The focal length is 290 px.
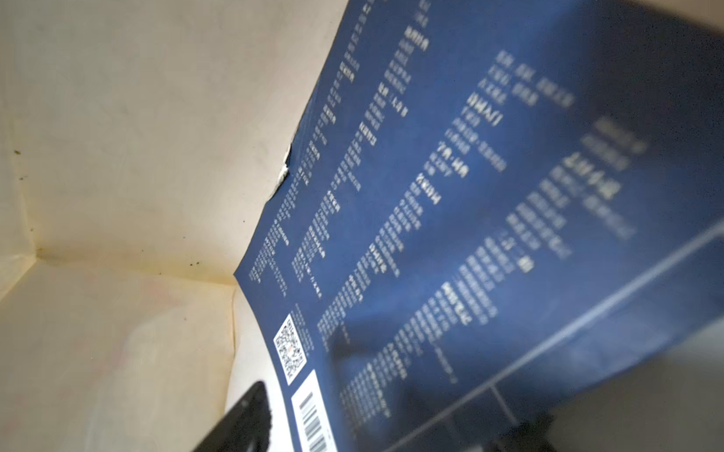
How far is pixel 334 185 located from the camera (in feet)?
0.420

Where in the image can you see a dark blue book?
(498,201)

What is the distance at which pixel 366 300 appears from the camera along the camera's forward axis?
11.1 centimetres

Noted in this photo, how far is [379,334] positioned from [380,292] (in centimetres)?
1.4

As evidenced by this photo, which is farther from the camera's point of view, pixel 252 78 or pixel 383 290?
pixel 252 78

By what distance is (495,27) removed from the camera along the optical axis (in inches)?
3.17

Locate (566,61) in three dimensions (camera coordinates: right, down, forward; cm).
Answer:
(4.8, -3.6, 7.0)

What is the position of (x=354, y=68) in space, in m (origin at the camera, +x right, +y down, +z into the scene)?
(-0.003, -0.061, 0.124)

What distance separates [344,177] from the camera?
0.408ft

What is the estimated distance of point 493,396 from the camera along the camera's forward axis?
0.079 meters

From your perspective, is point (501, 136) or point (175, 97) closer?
point (501, 136)

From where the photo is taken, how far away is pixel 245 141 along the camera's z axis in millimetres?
152

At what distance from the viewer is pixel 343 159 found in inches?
4.95

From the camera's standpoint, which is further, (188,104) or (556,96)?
(188,104)

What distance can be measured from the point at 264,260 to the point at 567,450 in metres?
0.147

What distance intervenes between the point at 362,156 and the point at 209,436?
0.096 m

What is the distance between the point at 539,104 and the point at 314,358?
0.393ft

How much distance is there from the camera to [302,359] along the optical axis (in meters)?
0.136
